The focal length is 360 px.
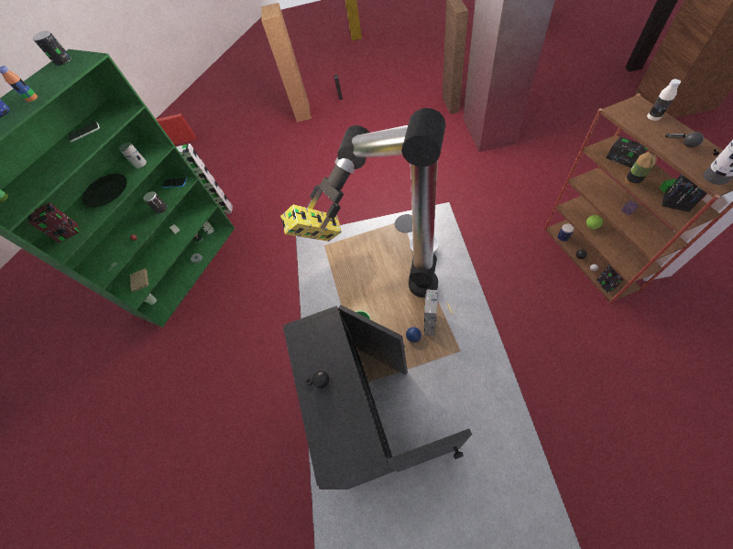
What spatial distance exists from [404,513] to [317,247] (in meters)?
1.05

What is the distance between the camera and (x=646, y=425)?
1606 millimetres

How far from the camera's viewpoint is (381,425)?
45.67 inches

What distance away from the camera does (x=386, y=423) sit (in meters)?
1.18

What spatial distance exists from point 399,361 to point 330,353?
28.4 cm

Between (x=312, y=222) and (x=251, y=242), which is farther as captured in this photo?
(x=251, y=242)

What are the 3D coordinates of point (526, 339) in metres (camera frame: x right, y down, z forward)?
(0.847, 0.347, 1.880)

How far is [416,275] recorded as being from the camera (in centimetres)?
127.9

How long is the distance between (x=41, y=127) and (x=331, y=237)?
1.50 metres

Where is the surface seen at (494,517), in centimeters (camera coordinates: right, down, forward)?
(36.4, 69.2, 101.1)

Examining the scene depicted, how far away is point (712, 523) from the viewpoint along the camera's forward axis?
4.614 feet

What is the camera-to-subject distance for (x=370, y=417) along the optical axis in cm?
85.9

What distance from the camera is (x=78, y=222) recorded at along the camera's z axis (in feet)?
5.71

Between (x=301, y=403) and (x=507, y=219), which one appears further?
(x=507, y=219)

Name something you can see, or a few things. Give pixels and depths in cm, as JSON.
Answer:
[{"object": "coaster", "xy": [404, 223], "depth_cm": 159.3}, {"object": "box", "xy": [309, 223], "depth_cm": 115.4}, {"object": "ball", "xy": [320, 379], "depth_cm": 88.2}]

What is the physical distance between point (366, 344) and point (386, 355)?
0.08 m

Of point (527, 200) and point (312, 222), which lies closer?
point (312, 222)

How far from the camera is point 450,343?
1.29 m
